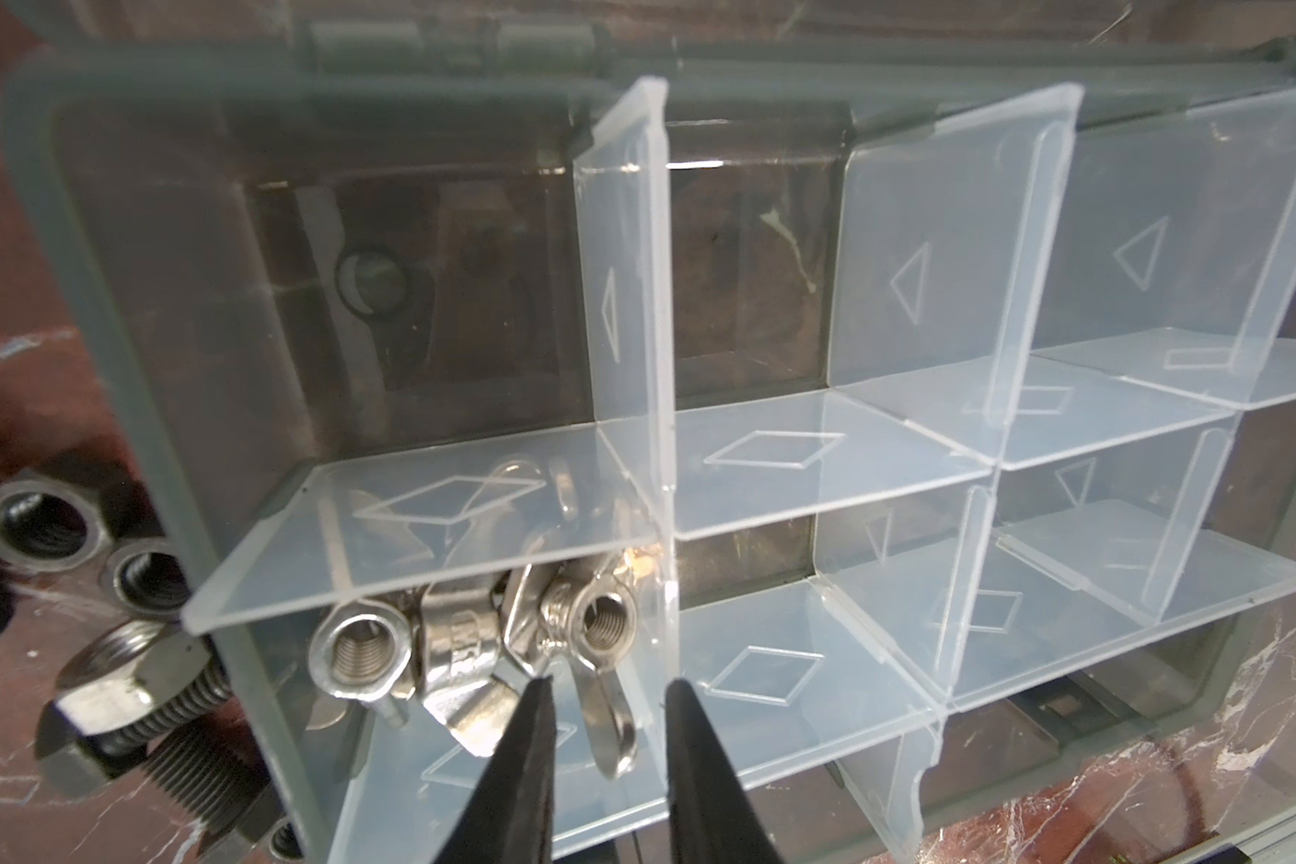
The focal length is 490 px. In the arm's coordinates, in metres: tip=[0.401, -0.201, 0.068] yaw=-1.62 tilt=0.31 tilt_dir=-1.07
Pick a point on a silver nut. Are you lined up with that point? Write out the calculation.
Silver nut: pixel (139, 665)
Spot straight below the gripper: (594, 655)
Error right in the picture: about -0.095 m
Error up in the picture: about 0.001 m
Picture right, in the arm's axes = (cos(yaw), sin(yaw)) = (cos(-1.62), sin(-1.62)) = (-0.049, -0.999)
Picture up, in the arm's axes = (-sin(yaw), cos(yaw)) = (0.999, -0.049)
Move = error right * picture right + error up * picture up = -0.095 * (-0.049, -0.999) + 0.001 * (0.999, -0.049) = (0.006, 0.095) m
Target = tip + move = (0.401, -0.201) + (0.006, 0.095) = (0.407, -0.106) m
Distance to move = sqrt(0.006^2 + 0.095^2) = 0.095 m
Lined up (within 0.02 m)? 0.095 >= 0.02, so no
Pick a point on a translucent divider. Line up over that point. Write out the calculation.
Translucent divider: pixel (1187, 221)
Spot straight below the gripper: (594, 655)
Error right in the picture: about 0.149 m
Error up in the picture: about 0.086 m
Picture right, in the arm's axes = (cos(yaw), sin(yaw)) = (cos(-1.62), sin(-1.62)) = (-0.049, -0.999)
Picture up, in the arm's axes = (-sin(yaw), cos(yaw)) = (0.999, -0.049)
Move = error right * picture right + error up * picture up = 0.149 * (-0.049, -0.999) + 0.086 * (0.999, -0.049) = (0.079, -0.153) m
Target = tip + move = (0.401, -0.201) + (0.079, -0.153) = (0.480, -0.354) m
Distance to move = sqrt(0.079^2 + (-0.153)^2) = 0.172 m
Lined up before the move (within 0.02 m)? 0.172 >= 0.02, so no
